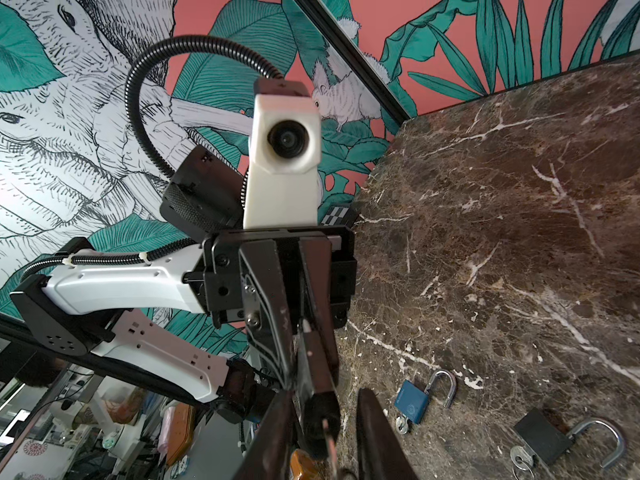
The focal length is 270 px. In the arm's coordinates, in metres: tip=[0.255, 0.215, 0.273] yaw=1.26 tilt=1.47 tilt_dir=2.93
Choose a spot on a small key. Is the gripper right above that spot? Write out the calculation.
Small key: at (331, 445)
Spot straight below the gripper: (318, 402)
Error right in the image ≈ -0.005 m, ignoring height (the point only appears right of the landing spot because of the viewpoint)
Error up in the image ≈ -0.008 m
Image right, in the arm's axes = (cos(yaw), sin(yaw)) = (cos(1.26), sin(1.26)) = (0.306, 0.952)
Image up, in the arm's axes = (-sin(yaw), cos(yaw)) = (-0.952, 0.306)
Move = error right × image right + error up × image up = -0.005 × (0.306, 0.952) + (-0.008) × (-0.952, 0.306) = (0.006, -0.007) m
Goal = tip + move = (0.255, 0.215) + (0.006, -0.007) = (0.261, 0.208) m
Distance to move = √(0.006² + (-0.007)²) = 0.009 m
Lined up (within 0.02 m)? 0.009 < 0.02, so yes
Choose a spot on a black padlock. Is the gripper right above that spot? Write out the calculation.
Black padlock: at (543, 440)
Spot straight below the gripper: (318, 402)
Error right in the image ≈ 0.020 m
Error up in the image ≈ 0.052 m, ignoring height (the point only appears below the landing spot because of the viewpoint)
Image right, in the arm's axes = (cos(yaw), sin(yaw)) = (cos(1.26), sin(1.26)) = (0.306, 0.952)
Image up, in the arm's axes = (-sin(yaw), cos(yaw)) = (-0.952, 0.306)
Move = error right × image right + error up × image up = 0.020 × (0.306, 0.952) + 0.052 × (-0.952, 0.306) = (-0.043, 0.035) m
Goal = tip + move = (0.255, 0.215) + (-0.043, 0.035) = (0.212, 0.250) m
Distance to move = √((-0.043)² + 0.035²) = 0.055 m
Lined up (within 0.02 m)? 0.055 ≥ 0.02, so no
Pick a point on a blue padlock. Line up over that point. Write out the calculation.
Blue padlock: at (411, 401)
Spot straight below the gripper: (318, 402)
Error right in the image ≈ -0.092 m, ignoring height (the point only appears right of the landing spot because of the viewpoint)
Error up in the image ≈ 0.125 m
Image right, in the arm's axes = (cos(yaw), sin(yaw)) = (cos(1.26), sin(1.26)) = (0.306, 0.952)
Image up, in the arm's axes = (-sin(yaw), cos(yaw)) = (-0.952, 0.306)
Move = error right × image right + error up × image up = -0.092 × (0.306, 0.952) + 0.125 × (-0.952, 0.306) = (-0.147, -0.049) m
Goal = tip + move = (0.255, 0.215) + (-0.147, -0.049) = (0.108, 0.166) m
Distance to move = √((-0.147)² + (-0.049)²) = 0.155 m
Lined up before moving (within 0.02 m)? 0.155 ≥ 0.02, so no
